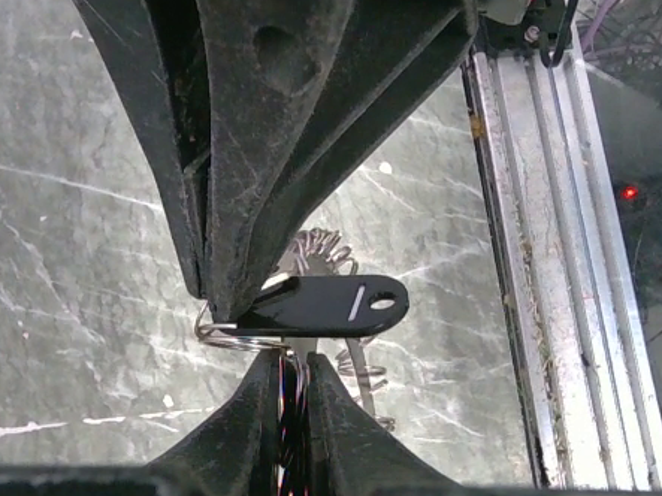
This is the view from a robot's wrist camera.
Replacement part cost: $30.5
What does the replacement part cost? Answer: $30.5
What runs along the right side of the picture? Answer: A silver metal rail
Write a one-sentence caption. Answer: A robot gripper with dark fingers works with a black tag and metal rings above a gray marbled surface.
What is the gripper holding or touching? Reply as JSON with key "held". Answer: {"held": "black tag on a metal ring"}
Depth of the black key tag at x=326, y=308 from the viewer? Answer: The range from the camera to the black key tag at x=326, y=308 is 0.133 metres.
